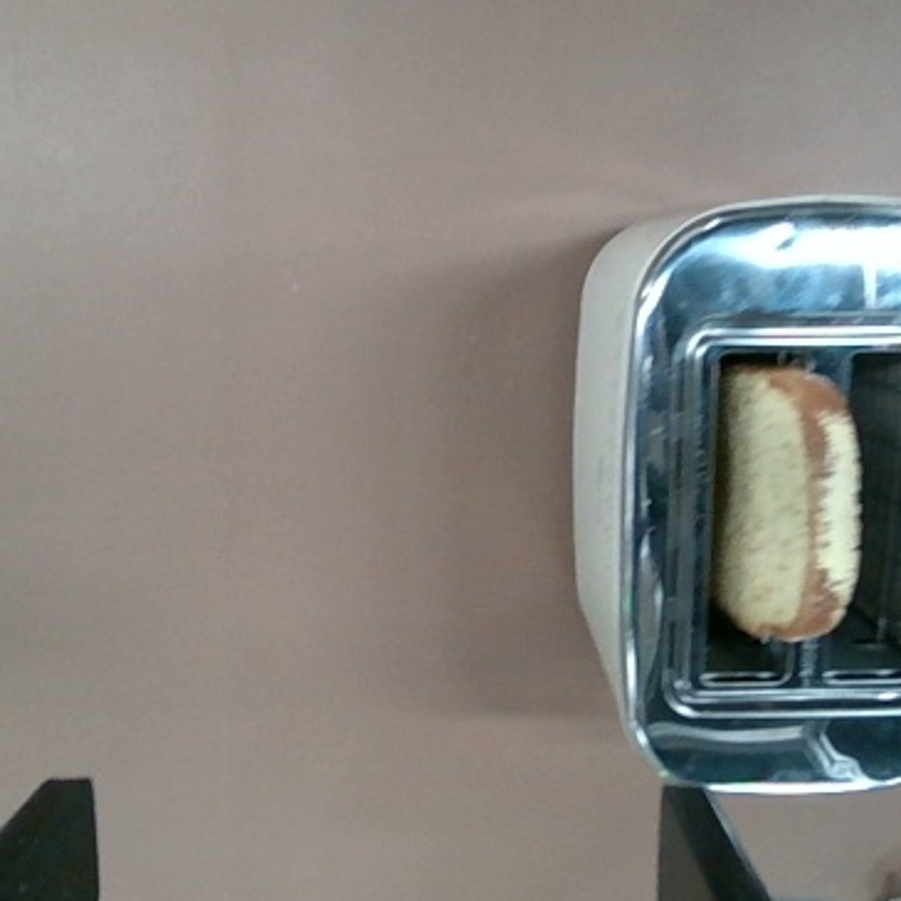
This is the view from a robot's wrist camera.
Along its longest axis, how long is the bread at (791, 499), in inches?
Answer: It measures roughly 4 in.
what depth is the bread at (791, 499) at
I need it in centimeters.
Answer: Roughly 35 cm.
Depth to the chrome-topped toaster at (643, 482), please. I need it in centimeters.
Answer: Around 38 cm.
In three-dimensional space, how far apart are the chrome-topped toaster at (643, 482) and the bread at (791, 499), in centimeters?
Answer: The distance is about 6 cm.
